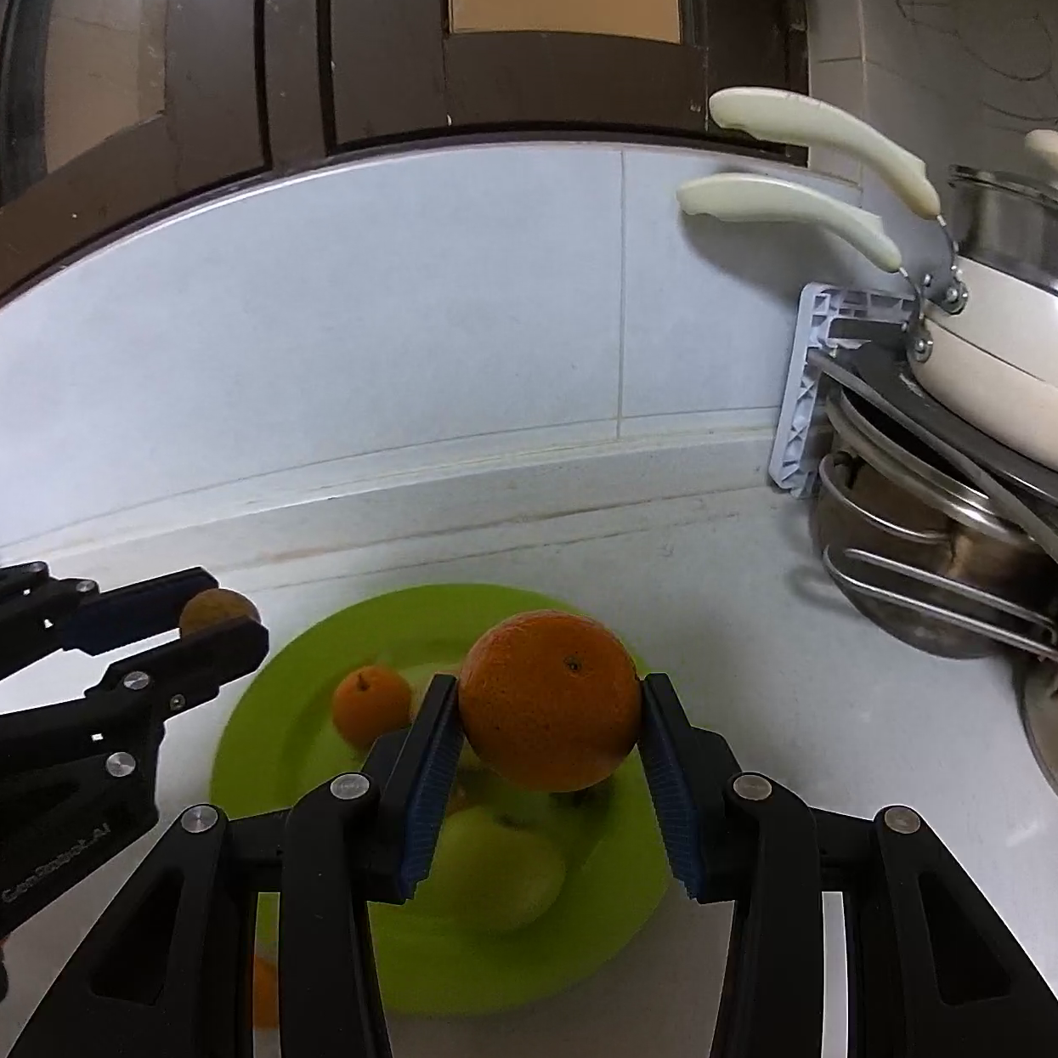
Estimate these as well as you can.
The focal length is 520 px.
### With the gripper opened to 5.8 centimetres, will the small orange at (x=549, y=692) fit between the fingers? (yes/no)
yes

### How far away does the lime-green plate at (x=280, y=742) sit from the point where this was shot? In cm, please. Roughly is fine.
22 centimetres

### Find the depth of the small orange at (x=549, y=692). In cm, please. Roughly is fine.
10 centimetres

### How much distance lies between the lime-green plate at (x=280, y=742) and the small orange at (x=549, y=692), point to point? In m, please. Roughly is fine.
0.19 metres

